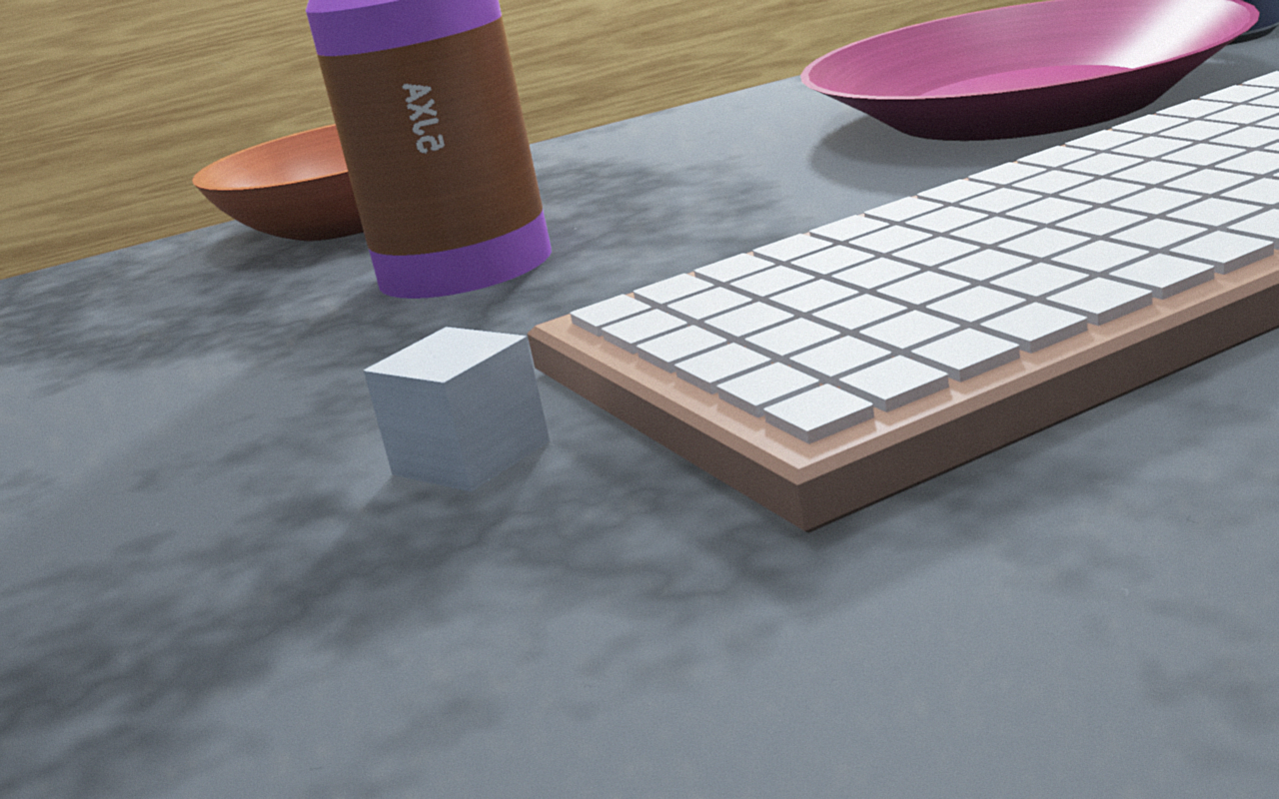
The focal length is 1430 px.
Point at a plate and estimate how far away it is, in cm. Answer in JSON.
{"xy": [1027, 61], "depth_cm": 60.9}
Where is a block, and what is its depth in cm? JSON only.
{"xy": [458, 406], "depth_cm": 31.9}
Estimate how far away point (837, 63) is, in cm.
59.9
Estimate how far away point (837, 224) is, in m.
0.405
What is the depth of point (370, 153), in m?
0.456
